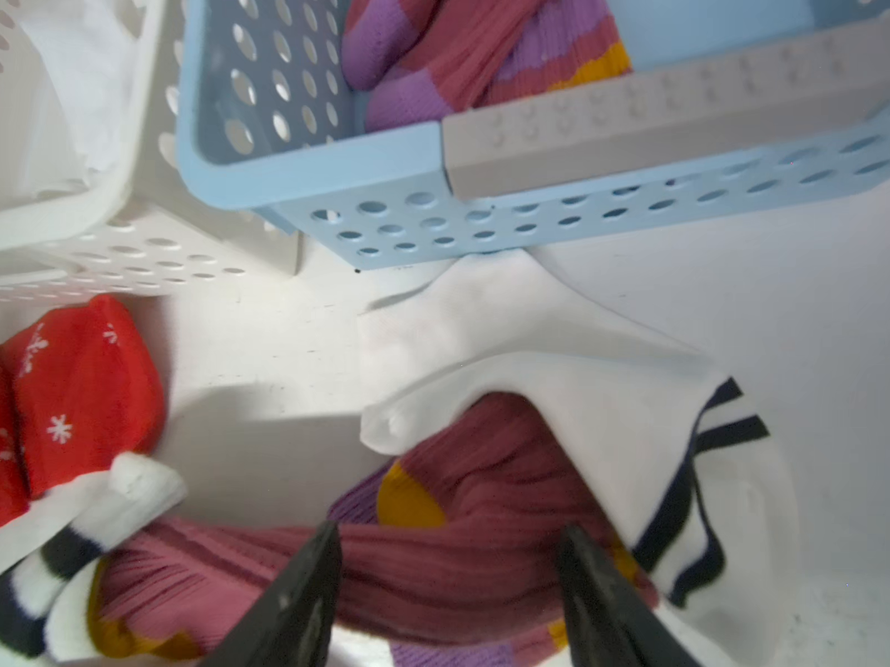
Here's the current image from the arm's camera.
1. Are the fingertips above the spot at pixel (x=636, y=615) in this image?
Yes
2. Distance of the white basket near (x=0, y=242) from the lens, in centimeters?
9.7
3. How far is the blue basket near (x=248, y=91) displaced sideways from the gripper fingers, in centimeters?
left: 5.8
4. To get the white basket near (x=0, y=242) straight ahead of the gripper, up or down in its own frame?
up
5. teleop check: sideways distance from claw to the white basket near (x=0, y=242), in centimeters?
left: 11.5
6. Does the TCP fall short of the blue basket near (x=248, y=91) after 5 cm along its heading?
Yes
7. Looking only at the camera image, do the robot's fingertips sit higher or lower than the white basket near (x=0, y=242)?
Lower
